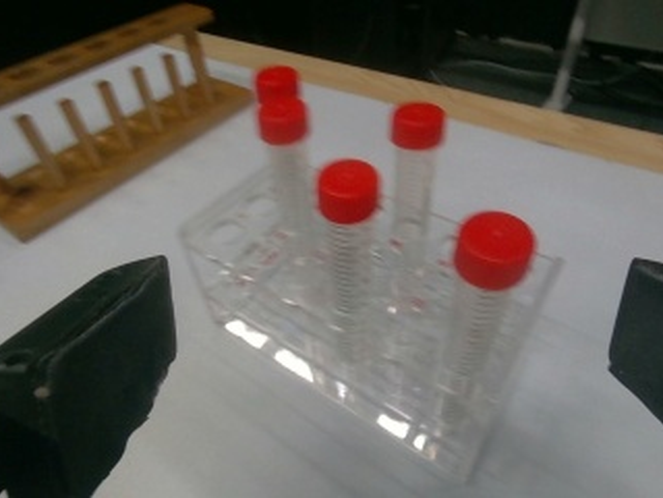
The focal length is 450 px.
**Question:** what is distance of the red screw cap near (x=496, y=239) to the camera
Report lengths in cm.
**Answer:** approx. 12.4 cm

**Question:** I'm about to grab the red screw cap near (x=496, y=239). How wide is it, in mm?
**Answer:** approx. 20 mm

